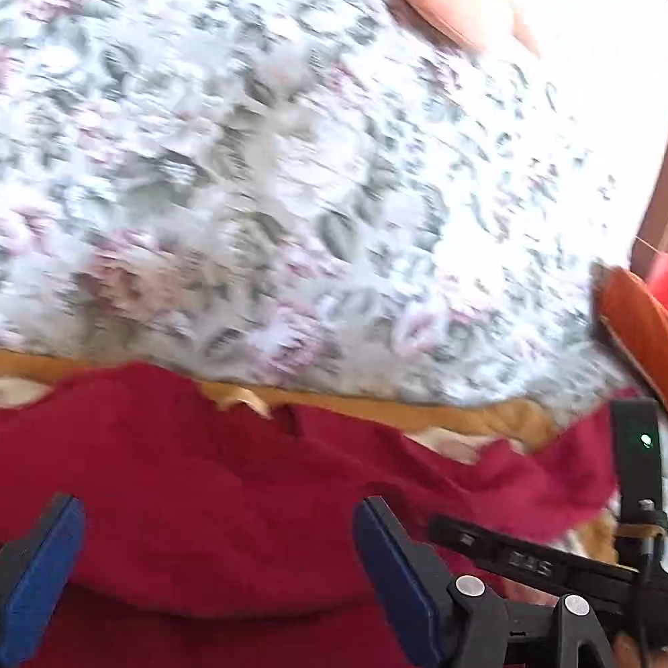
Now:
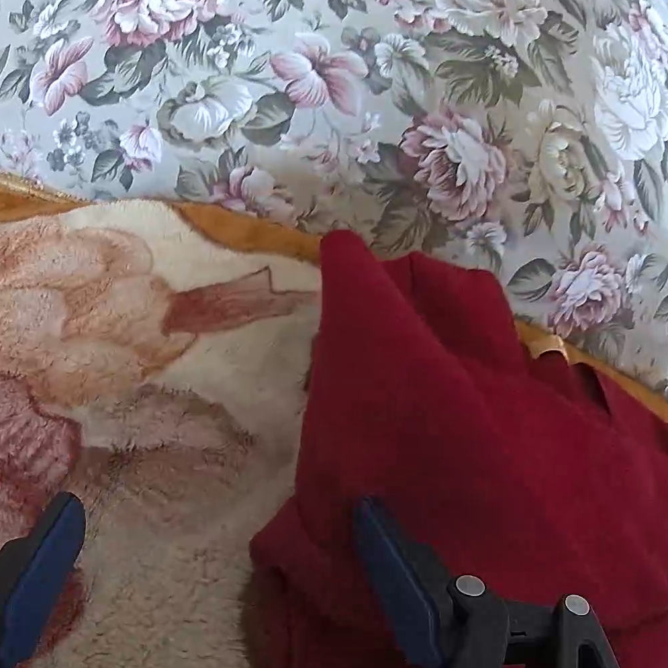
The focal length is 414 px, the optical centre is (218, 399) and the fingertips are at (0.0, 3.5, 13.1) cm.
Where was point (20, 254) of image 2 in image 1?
out of view
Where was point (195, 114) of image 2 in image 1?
out of view
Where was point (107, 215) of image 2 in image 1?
out of view
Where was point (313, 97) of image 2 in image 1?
[23, 247]
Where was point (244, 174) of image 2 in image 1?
out of view
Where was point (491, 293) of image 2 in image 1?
[152, 377]
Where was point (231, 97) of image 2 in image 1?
out of view
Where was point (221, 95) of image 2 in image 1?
out of view
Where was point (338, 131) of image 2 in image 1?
[42, 271]
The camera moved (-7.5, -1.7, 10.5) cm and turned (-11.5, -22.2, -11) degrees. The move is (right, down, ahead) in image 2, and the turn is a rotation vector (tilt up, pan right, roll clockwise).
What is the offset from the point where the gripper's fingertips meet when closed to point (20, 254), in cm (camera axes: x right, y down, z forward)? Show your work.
Match in image 1: out of view, so can't triangulate
Depth ≈ 22.3 cm
Right of the camera ≈ -12.2 cm
Down from the camera ≈ -8.9 cm
Offset = (right, down, depth) − fingertips = (-12.2, -8.9, 22.3) − (0.0, 3.5, 13.1) = (-12.2, -12.4, 9.2) cm
Between the fingers? no
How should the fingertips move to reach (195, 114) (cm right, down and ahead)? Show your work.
Match in image 1: out of view, so can't triangulate
Depth ≈ 24.2 cm
Right of the camera ≈ -1.7 cm
Down from the camera ≈ -20.1 cm
Offset = (right, down, depth) − fingertips = (-1.7, -20.1, 24.2) − (0.0, 3.5, 13.1) = (-1.7, -23.6, 11.1) cm
Between the fingers? no
